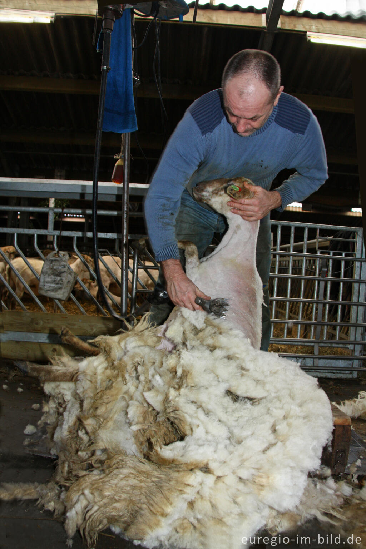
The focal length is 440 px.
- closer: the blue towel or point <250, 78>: point <250, 78>
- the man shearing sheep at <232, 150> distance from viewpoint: 6 feet
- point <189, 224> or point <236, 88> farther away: point <189, 224>
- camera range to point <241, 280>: 5 feet
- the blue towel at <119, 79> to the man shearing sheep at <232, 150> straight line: 2 feet
